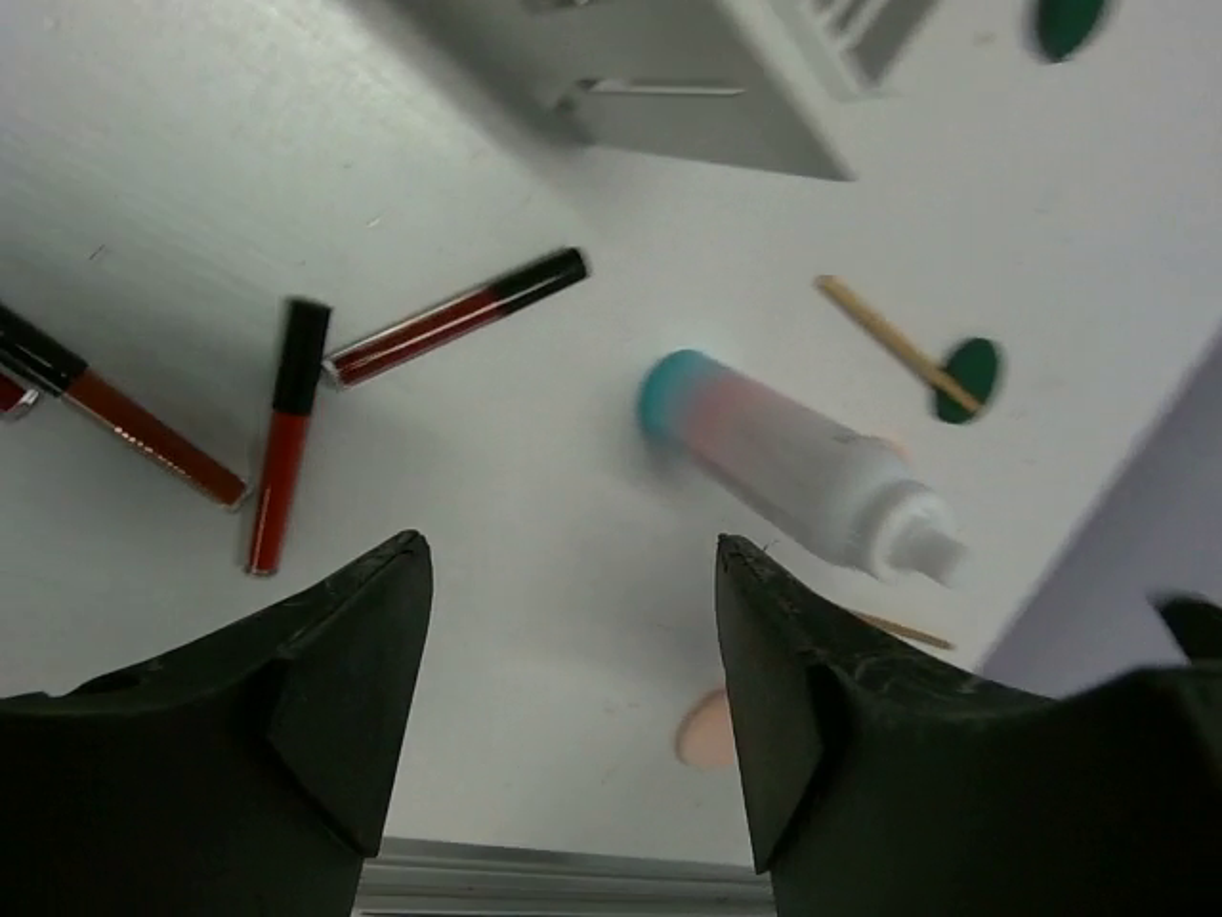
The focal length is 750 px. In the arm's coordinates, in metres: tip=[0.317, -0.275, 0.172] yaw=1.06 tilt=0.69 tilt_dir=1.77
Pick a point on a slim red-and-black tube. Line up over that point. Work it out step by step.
Slim red-and-black tube: pixel (308, 323)
Going straight down, the gripper lands at: (360, 354)
Offset right in the picture ≈ -0.016 m
Offset up in the picture ≈ 0.015 m
Picture right, in the arm's axes = (cos(yaw), sin(yaw)) = (cos(1.06), sin(1.06)) = (0.489, 0.872)
Picture up, in the arm's axes = (-sin(yaw), cos(yaw)) = (-0.872, 0.489)
Move = offset right * picture right + offset up * picture up = -0.016 * (0.489, 0.872) + 0.015 * (-0.872, 0.489) = (-0.021, -0.007) m
Target = tip + move = (0.317, -0.275) + (-0.021, -0.007) = (0.296, -0.282) m
Length of the move = sqrt((-0.021)^2 + (-0.007)^2) = 0.022 m
Lined up before the move (within 0.02 m)? 0.022 >= 0.02, so no
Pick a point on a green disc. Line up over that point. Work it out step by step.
Green disc: pixel (974, 363)
Going straight down, the gripper lands at: (360, 354)
Offset right in the picture ≈ 0.345 m
Offset up in the picture ≈ -0.059 m
Picture right, in the arm's axes = (cos(yaw), sin(yaw)) = (cos(1.06), sin(1.06)) = (0.489, 0.872)
Picture up, in the arm's axes = (-sin(yaw), cos(yaw)) = (-0.872, 0.489)
Move = offset right * picture right + offset up * picture up = 0.345 * (0.489, 0.872) + (-0.059) * (-0.872, 0.489) = (0.220, 0.272) m
Target = tip + move = (0.317, -0.275) + (0.220, 0.272) = (0.537, -0.003) m
Length of the move = sqrt(0.220^2 + 0.272^2) = 0.350 m
Lined up before the move (within 0.02 m)? 0.350 >= 0.02, so no
